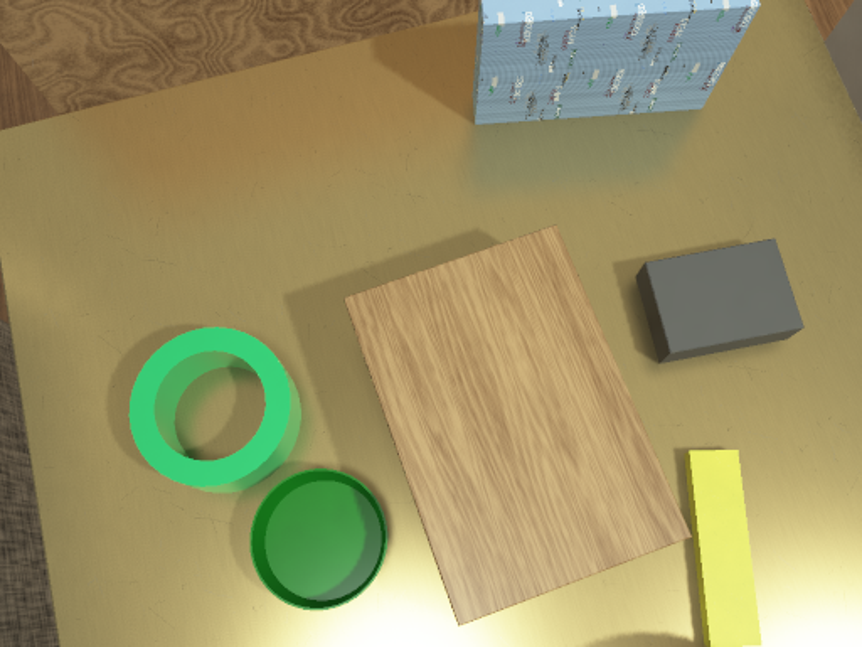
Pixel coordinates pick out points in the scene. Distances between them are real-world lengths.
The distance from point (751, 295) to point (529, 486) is 22.6 centimetres.
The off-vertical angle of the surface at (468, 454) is 90°.
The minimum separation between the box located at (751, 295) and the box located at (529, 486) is 5.3 centimetres.
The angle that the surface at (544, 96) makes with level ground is 90°.
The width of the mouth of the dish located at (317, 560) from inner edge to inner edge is 9.0 centimetres.
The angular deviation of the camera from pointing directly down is 16°.
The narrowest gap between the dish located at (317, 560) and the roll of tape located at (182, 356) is 1.4 centimetres.
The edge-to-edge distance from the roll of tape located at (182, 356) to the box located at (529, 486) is 5.4 centimetres.
